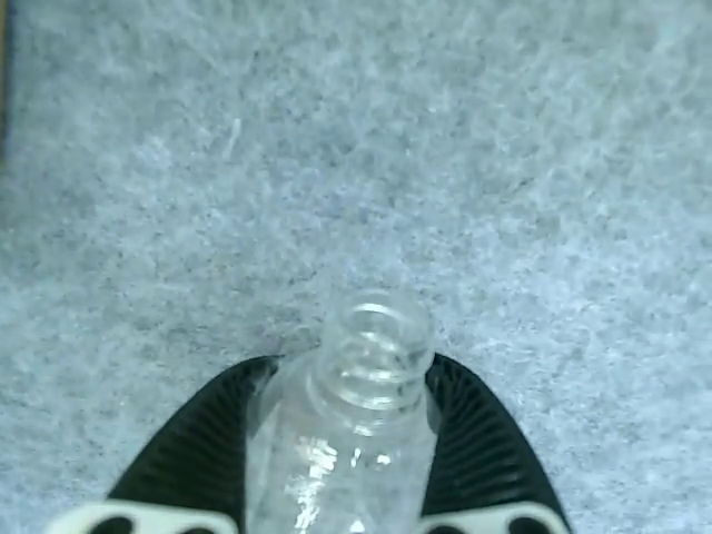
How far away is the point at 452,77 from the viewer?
113mm

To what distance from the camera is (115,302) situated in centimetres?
14.8

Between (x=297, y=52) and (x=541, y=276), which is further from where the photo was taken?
(x=541, y=276)

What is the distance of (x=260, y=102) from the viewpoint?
4.64 inches

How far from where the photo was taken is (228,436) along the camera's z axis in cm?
9.2

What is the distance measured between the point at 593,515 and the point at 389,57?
0.549ft

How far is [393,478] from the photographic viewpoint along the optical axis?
13.9 centimetres

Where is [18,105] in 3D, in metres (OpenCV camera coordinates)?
(-0.085, -0.040, 0.122)

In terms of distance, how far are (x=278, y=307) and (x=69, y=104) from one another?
0.073 m

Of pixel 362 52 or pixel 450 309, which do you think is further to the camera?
pixel 450 309

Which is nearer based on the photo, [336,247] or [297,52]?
[297,52]

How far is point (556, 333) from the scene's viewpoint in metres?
0.143

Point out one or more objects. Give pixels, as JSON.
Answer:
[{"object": "threaded open bottle", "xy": [373, 335]}]

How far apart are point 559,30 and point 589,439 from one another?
122mm

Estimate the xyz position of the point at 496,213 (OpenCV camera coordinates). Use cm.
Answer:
(3.2, -1.4, 12.7)

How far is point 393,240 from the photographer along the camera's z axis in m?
0.132

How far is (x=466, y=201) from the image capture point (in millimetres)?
126

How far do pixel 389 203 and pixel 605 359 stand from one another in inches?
3.11
